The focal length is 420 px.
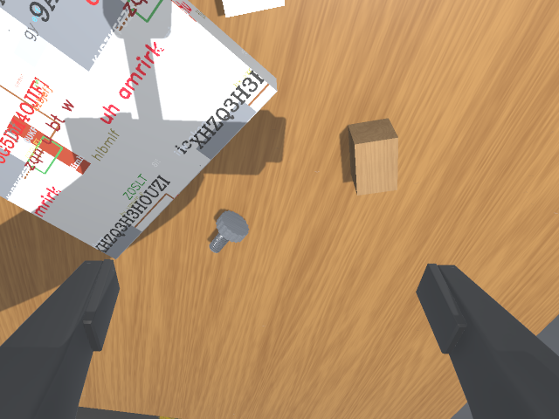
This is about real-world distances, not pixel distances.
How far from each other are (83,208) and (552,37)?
365 millimetres

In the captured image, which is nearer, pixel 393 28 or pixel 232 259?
pixel 393 28

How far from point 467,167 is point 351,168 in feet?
0.313

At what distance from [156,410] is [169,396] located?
4.9 cm

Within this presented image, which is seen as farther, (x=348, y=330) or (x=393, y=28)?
(x=348, y=330)

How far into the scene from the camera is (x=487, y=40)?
295 millimetres

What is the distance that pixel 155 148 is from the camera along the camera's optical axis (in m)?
0.308

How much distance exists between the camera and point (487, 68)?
30.7 cm

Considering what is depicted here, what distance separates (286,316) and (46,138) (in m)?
0.305

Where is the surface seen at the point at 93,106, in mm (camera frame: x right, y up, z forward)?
(-131, 72, 285)

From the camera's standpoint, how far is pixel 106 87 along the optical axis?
277 mm

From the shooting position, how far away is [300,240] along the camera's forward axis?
404mm

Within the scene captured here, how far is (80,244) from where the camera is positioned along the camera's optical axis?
1.310 ft

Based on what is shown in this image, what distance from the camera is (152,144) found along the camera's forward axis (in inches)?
12.04

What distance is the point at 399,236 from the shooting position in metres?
0.404

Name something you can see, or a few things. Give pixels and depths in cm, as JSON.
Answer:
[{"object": "bolt", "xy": [229, 230], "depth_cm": 35.8}, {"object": "box", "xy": [91, 108], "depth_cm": 28.6}, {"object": "block", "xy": [373, 156], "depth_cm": 31.3}]

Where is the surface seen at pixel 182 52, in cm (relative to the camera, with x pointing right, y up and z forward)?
(-6.2, 10.0, 26.6)

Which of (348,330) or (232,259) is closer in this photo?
(232,259)
